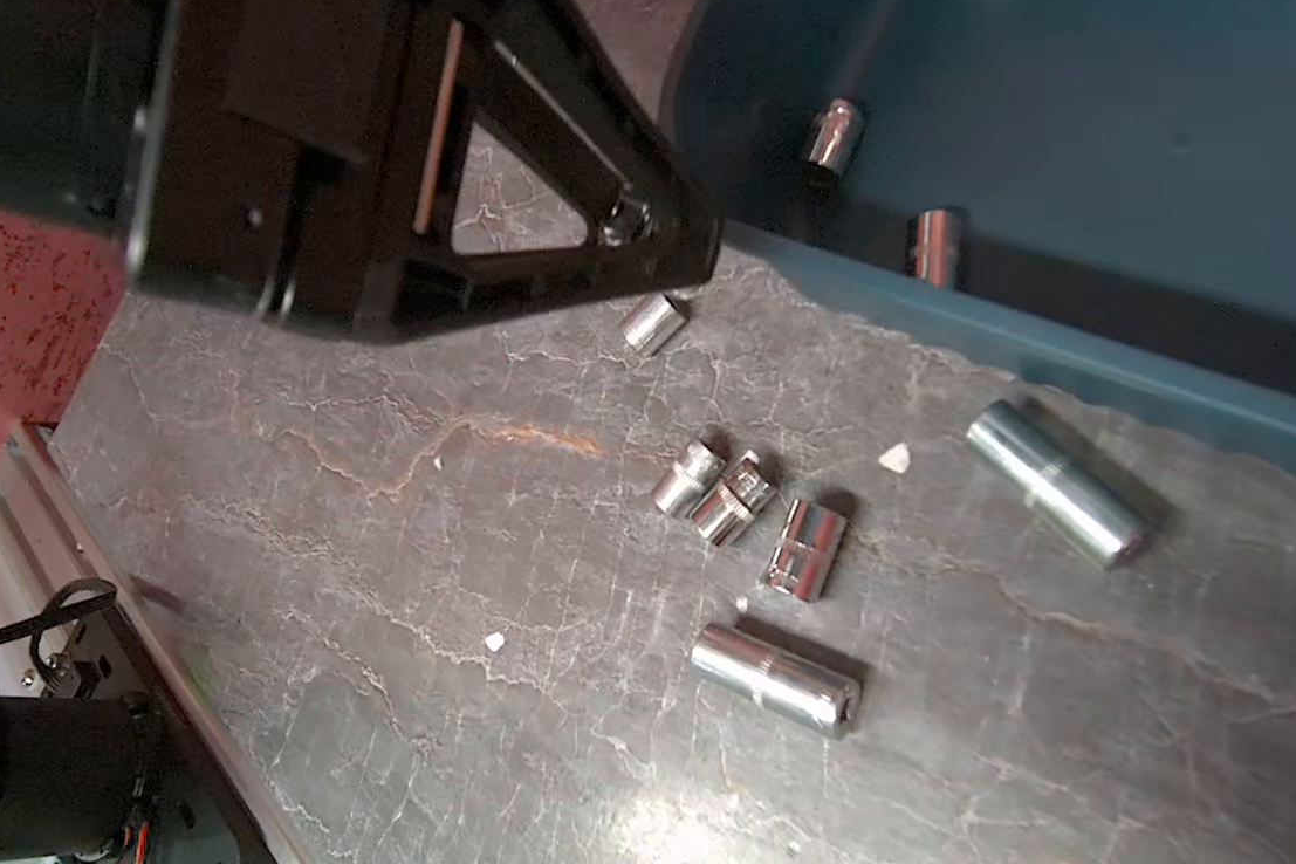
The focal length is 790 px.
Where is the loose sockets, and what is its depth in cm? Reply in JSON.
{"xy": [777, 679], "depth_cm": 22.1}
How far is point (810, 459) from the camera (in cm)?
24.9
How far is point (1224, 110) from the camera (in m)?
0.210
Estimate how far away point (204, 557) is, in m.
0.401
